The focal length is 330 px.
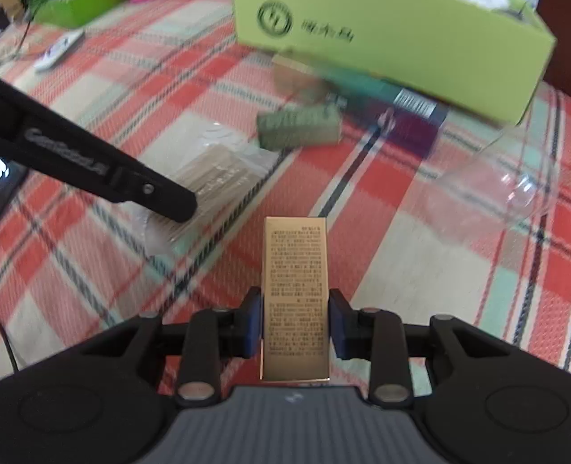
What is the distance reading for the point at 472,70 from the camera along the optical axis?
7.92 inches

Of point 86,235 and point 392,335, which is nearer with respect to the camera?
point 392,335

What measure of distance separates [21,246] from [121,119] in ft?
0.51

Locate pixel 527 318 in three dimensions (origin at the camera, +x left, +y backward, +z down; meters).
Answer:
(-0.158, -0.171, 0.059)

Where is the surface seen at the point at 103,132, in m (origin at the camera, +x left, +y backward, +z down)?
(0.179, -0.281, -0.095)

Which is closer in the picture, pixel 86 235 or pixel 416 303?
pixel 416 303

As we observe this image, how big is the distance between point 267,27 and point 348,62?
82mm

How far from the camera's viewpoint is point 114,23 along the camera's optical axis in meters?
0.41

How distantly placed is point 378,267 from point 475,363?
138mm

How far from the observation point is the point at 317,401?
5.6 cm

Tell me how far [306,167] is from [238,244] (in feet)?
0.25

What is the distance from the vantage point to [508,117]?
0.689ft

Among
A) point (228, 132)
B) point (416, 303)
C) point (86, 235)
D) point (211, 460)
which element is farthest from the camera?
point (228, 132)

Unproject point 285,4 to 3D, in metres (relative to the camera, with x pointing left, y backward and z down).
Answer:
(0.001, -0.237, -0.194)

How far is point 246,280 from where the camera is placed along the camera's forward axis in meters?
0.20

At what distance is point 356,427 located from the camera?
4.8cm

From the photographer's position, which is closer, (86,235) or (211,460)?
(211,460)

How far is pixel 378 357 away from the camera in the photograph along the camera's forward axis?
0.07 m

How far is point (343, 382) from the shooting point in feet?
0.53

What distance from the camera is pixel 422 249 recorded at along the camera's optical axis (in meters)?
0.20

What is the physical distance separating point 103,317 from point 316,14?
0.921ft

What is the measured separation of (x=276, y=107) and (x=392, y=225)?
0.14 meters

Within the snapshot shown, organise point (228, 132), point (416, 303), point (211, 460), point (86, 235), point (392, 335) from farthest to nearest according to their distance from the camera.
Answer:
point (228, 132)
point (86, 235)
point (416, 303)
point (392, 335)
point (211, 460)
